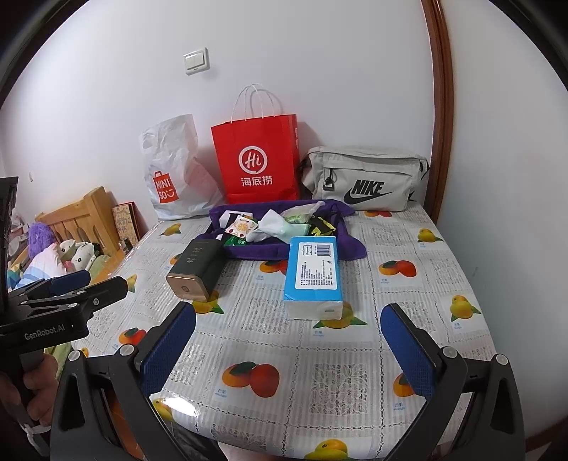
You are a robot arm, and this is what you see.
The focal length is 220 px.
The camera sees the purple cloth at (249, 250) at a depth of 46.1 cm.
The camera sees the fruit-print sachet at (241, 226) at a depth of 52.9 cm.
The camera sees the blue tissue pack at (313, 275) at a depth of 34.7 cm.
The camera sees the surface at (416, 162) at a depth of 54.3 cm.
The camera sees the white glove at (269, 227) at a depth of 49.2 cm.
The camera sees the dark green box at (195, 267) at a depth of 37.9 cm.
